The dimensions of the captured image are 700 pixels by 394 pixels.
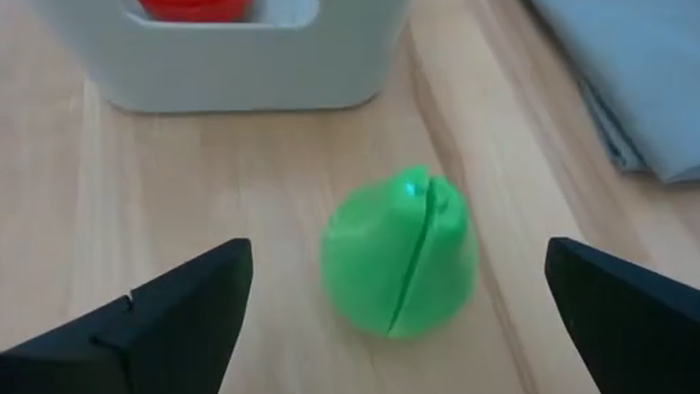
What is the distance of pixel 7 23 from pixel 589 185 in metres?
0.268

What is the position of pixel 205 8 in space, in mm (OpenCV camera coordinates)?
(-57, -75, 174)

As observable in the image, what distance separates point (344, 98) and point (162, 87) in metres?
0.070

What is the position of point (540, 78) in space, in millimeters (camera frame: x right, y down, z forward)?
(92, -57, 207)

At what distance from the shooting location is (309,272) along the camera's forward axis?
0.160 meters

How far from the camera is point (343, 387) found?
0.482ft

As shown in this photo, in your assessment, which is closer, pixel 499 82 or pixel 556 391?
pixel 556 391

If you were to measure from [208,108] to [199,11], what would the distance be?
1.49 inches

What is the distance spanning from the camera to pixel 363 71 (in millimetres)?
169

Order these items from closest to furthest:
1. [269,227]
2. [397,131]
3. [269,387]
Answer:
1. [269,387]
2. [269,227]
3. [397,131]

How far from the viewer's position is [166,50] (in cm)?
14.8

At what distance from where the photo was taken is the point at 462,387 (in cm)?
14.9

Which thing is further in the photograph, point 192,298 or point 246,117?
point 246,117

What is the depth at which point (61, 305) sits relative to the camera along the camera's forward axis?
0.492ft

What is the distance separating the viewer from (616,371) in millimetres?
82

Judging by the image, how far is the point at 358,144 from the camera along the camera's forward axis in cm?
18.3

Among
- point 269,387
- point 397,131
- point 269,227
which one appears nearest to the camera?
point 269,387

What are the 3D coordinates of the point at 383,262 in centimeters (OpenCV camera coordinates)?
(0.9, 1.7, 11.3)

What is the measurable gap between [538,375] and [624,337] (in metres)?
0.082

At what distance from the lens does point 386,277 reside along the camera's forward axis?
114mm

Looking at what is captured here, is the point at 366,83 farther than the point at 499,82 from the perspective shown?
No

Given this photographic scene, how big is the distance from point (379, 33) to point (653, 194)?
0.448 feet

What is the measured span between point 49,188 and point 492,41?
0.669 ft
